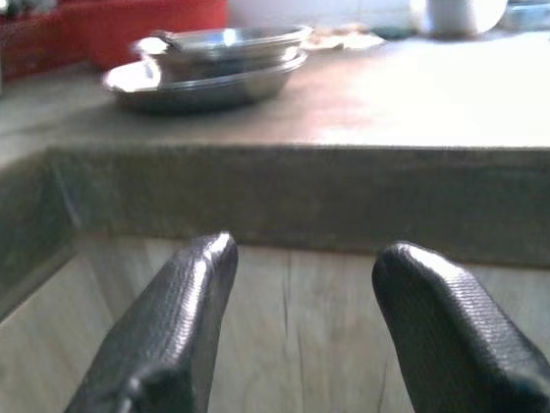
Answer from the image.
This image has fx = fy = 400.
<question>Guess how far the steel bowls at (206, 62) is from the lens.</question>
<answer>Its depth is about 291 mm.</answer>
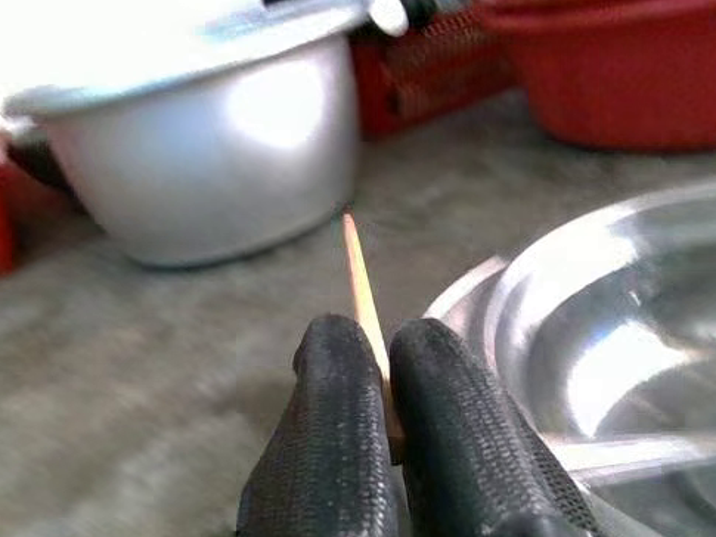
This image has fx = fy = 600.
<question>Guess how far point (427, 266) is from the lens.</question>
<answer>Its depth is about 306 mm.</answer>
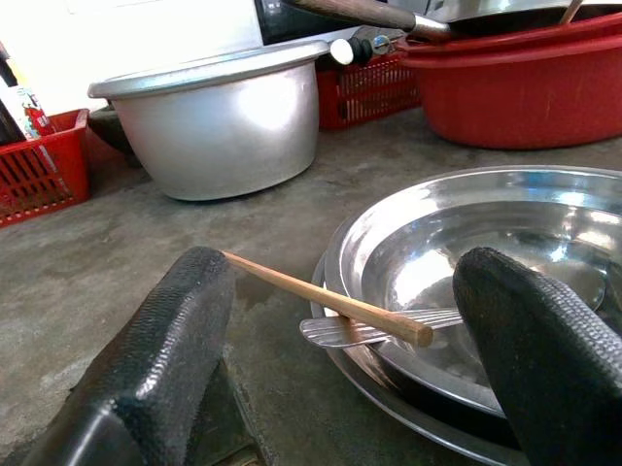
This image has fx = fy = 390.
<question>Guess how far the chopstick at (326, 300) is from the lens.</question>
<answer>Its depth is about 134 mm.</answer>
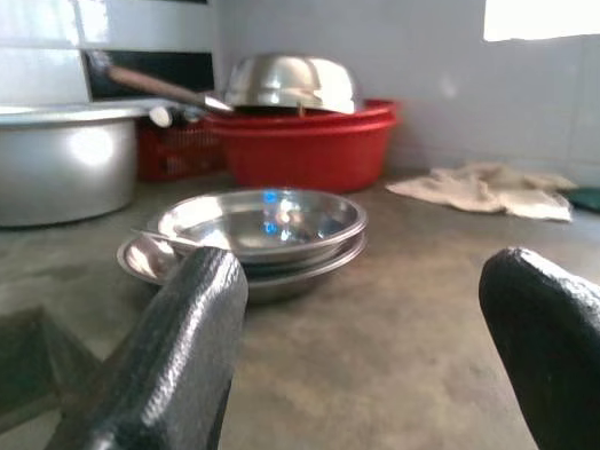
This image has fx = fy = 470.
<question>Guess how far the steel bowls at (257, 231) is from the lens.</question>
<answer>Its depth is about 395 mm.</answer>
